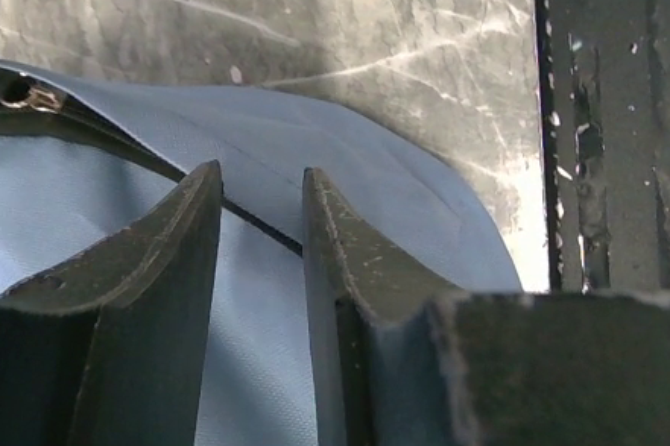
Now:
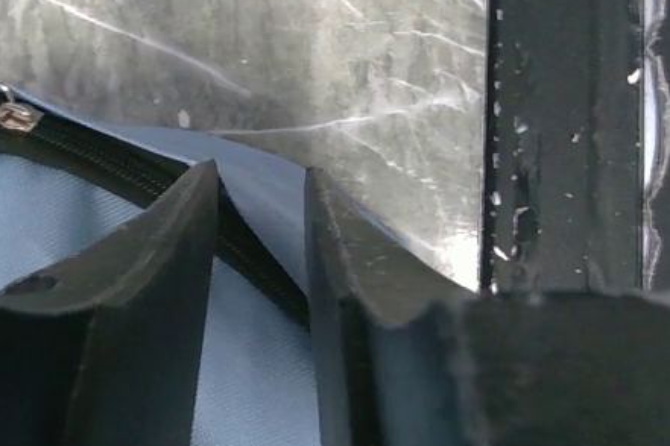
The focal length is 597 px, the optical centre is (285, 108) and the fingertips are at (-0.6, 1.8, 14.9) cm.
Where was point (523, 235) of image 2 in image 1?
[586, 153]
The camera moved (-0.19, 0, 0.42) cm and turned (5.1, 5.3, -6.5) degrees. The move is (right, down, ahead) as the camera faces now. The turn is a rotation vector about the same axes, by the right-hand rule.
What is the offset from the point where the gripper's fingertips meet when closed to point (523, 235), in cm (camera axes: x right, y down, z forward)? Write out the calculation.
In image 1: (586, 153)
Lens distortion: small, but the shift is too small to rely on once the turn is undone
Depth by eye ≈ 25.2 cm
Right of the camera = (x - centre x) · depth / focal length = (523 - 285) · 25.2 / 597 = 10.0 cm
Down from the camera = (y - centre y) · depth / focal length = (235 - 108) · 25.2 / 597 = 5.4 cm
From the fingertips = (right, down, depth) - fingertips = (10.0, 5.4, 25.2) - (-0.6, 1.8, 14.9) = (10.6, 3.6, 10.3) cm
If I closed now, would that point be between the fingertips? no
